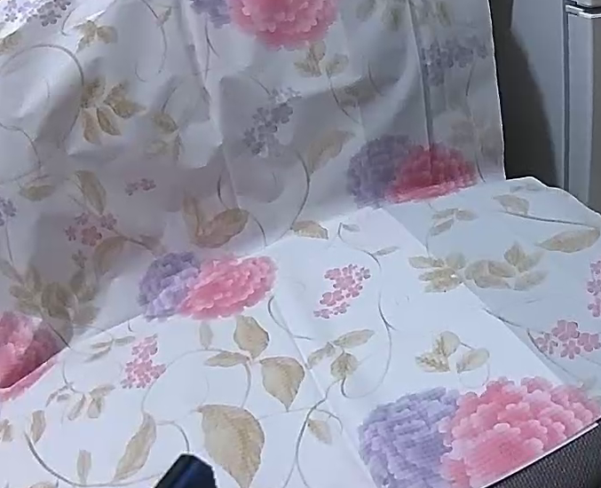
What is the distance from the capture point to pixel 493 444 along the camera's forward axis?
0.30m

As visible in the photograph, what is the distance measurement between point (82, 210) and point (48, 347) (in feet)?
0.49

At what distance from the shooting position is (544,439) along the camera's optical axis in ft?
0.96

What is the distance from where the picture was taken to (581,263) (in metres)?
0.40

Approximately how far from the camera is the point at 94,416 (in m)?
0.42

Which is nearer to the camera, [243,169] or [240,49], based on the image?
[240,49]

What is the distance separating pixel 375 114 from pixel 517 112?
307 mm

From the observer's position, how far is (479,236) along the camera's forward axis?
1.576 ft

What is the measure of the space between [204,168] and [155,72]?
10.8cm

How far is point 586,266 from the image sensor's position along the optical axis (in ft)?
1.30

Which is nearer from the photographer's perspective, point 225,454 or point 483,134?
point 225,454

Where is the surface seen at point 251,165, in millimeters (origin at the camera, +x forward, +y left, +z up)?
(552, 51, 79)

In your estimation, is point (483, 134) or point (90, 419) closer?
point (90, 419)

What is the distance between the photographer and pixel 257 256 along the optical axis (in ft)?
1.86

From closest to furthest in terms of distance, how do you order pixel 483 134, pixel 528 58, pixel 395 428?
pixel 395 428
pixel 483 134
pixel 528 58

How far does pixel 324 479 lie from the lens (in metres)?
0.32

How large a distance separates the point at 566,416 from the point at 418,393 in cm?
10.2

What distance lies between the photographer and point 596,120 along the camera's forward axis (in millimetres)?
599

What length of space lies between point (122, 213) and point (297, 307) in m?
0.20

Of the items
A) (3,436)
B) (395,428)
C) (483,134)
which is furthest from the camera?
(483,134)

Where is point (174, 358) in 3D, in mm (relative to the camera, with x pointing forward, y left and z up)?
(457, 111, -94)

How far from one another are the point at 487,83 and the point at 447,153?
0.09m

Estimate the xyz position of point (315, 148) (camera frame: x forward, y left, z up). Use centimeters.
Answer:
(56.1, -1.3, 9.8)
